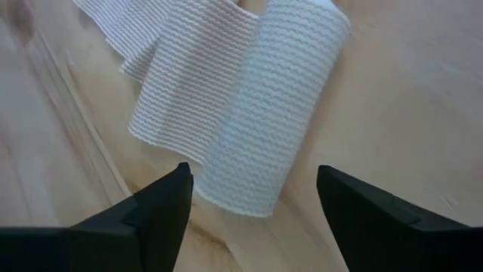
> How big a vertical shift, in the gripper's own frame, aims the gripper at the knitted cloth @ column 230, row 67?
up: 40 millimetres
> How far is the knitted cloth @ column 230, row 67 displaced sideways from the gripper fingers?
left: 17 millimetres
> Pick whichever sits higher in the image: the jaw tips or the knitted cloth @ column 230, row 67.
the knitted cloth @ column 230, row 67
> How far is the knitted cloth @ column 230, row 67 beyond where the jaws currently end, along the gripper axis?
approximately 68 millimetres
